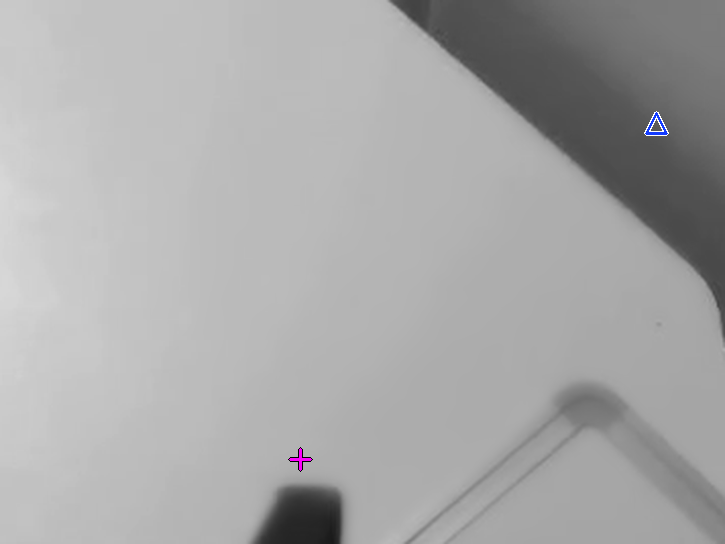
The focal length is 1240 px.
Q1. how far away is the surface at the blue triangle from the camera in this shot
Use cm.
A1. 62.3 cm.

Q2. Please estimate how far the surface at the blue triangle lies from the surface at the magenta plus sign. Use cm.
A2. 25.2 cm.

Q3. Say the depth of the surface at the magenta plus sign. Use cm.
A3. 52.7 cm.

